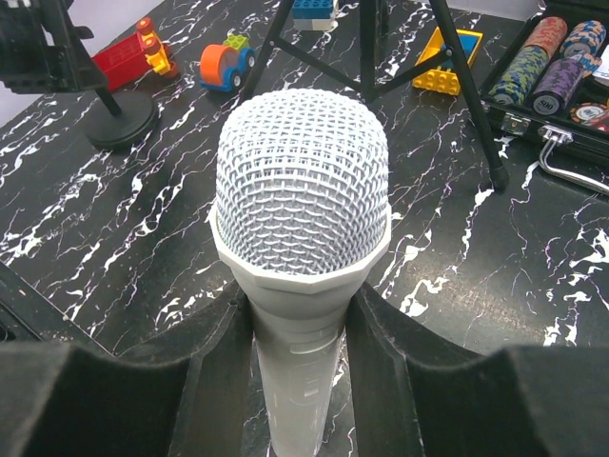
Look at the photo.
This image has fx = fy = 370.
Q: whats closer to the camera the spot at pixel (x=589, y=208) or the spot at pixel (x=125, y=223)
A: The spot at pixel (x=589, y=208)
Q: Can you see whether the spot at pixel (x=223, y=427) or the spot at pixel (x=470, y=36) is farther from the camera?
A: The spot at pixel (x=470, y=36)
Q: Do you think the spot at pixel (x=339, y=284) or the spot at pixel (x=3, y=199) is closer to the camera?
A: The spot at pixel (x=339, y=284)
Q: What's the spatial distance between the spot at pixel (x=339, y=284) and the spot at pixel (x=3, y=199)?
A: Roughly 62.5 centimetres
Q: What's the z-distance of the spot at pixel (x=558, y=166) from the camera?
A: Roughly 42.1 centimetres
